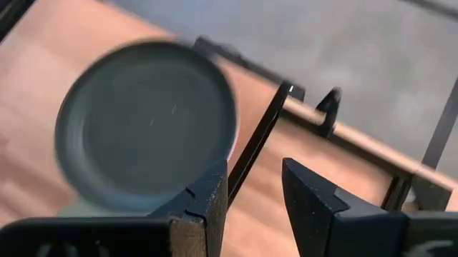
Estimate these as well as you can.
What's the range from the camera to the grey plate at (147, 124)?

26.2 cm

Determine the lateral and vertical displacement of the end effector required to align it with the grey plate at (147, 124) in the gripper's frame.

10.9 cm left, 3.2 cm down

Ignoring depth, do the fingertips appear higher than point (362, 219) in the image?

yes

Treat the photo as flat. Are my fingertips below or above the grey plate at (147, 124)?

below

